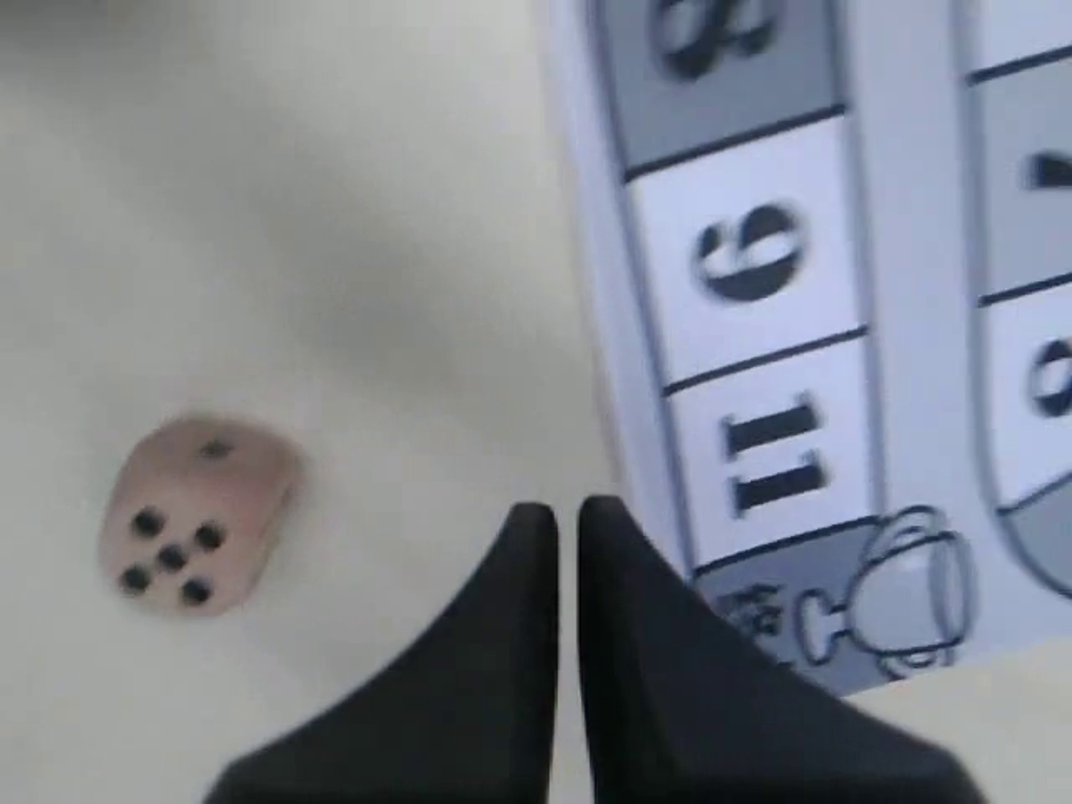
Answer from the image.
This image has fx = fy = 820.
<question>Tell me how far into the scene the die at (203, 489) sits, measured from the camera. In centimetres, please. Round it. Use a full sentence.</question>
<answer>The depth of the die at (203, 489) is 16 cm.</answer>
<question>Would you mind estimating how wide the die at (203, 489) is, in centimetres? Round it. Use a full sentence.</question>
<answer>The die at (203, 489) is roughly 3 cm across.</answer>
